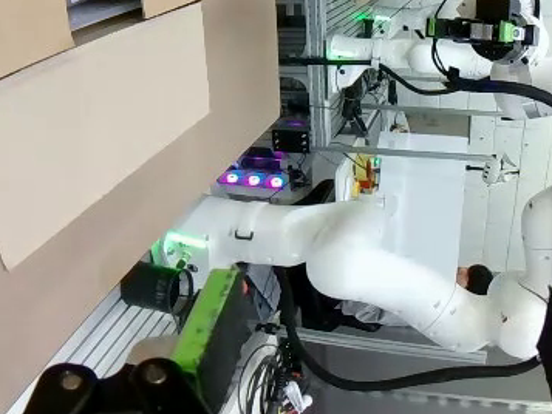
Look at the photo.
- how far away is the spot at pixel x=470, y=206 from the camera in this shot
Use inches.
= 132.3
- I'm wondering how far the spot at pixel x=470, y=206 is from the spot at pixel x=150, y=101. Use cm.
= 312.8
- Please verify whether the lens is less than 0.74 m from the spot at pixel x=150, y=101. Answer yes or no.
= yes
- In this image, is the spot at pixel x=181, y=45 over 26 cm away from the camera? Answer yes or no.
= yes
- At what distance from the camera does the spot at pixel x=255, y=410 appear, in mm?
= 1243
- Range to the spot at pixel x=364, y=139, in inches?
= 87.0
